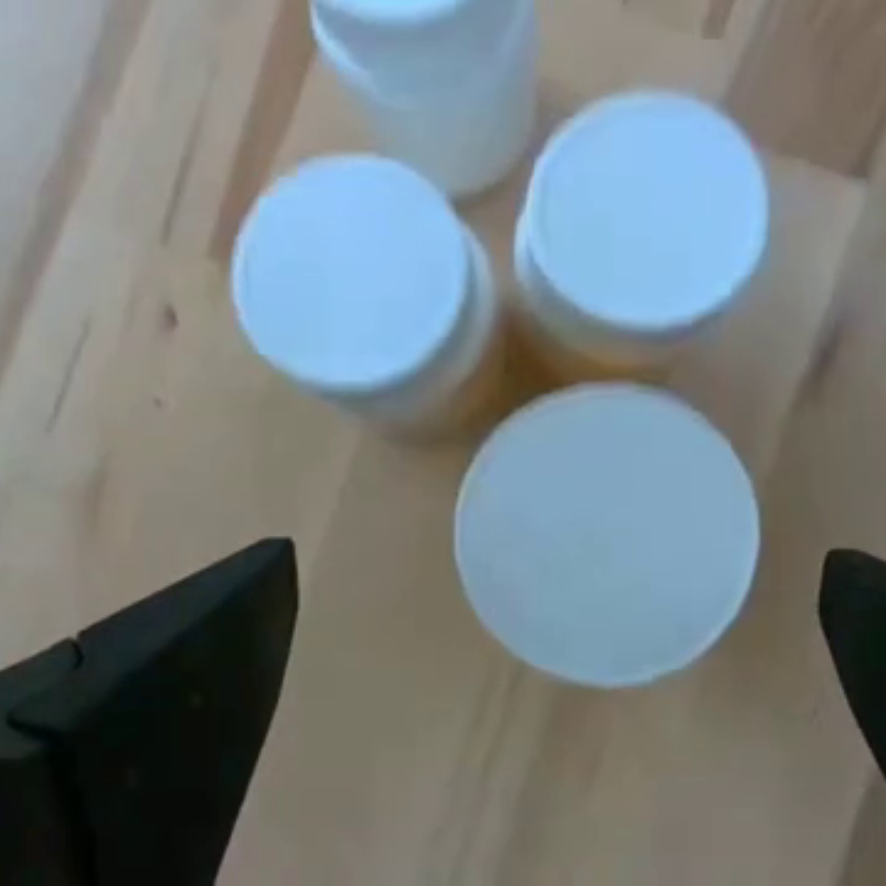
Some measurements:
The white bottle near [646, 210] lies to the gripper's right.
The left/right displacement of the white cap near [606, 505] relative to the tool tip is 0.2 inches to the right.
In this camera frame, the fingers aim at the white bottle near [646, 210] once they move up.
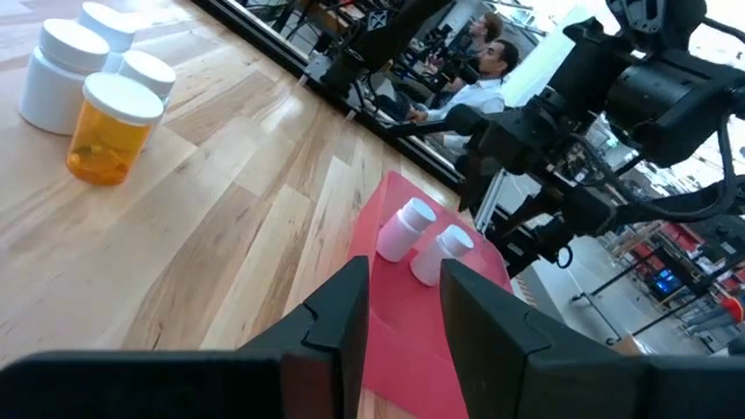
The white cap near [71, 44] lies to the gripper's left.
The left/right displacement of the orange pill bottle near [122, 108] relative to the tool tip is 6.8 inches to the left.
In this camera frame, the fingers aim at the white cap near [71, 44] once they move up.
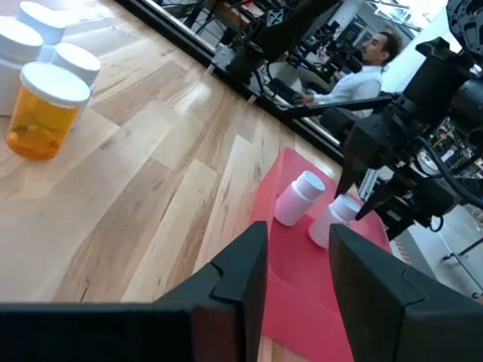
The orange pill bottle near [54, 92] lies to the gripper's left.
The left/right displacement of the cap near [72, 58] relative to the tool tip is 7.2 inches to the left.
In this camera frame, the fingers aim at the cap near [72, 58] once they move up.
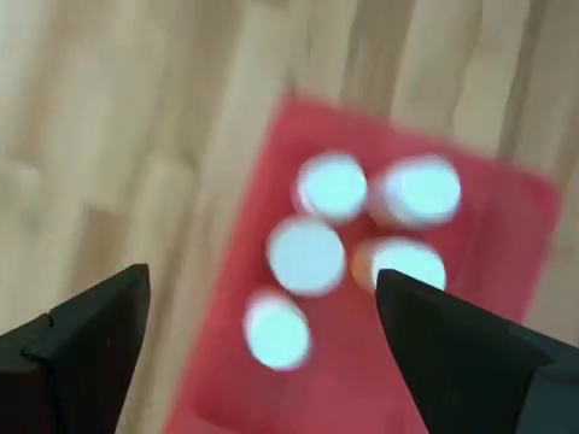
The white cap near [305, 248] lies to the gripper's right.
